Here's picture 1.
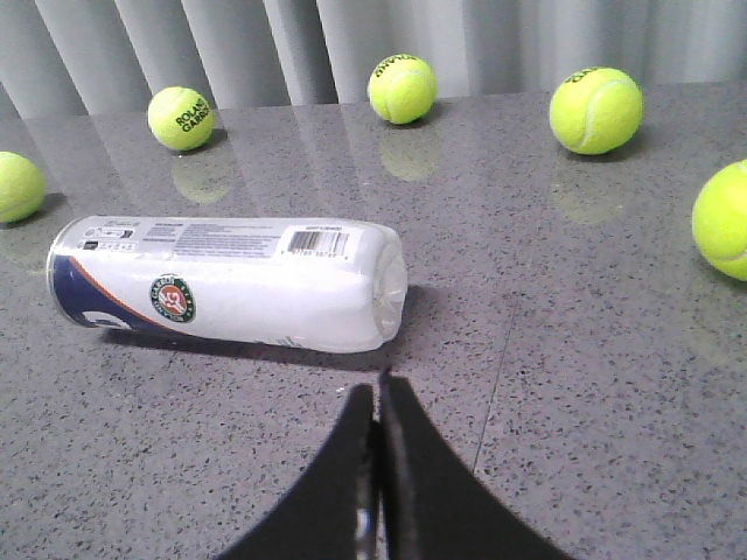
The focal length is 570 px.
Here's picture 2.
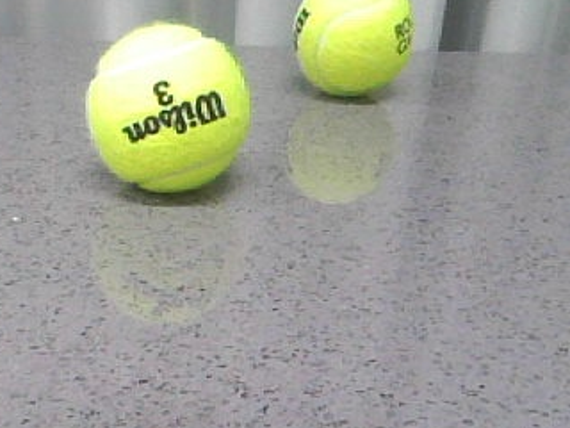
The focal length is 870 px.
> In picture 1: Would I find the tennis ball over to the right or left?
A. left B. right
B. right
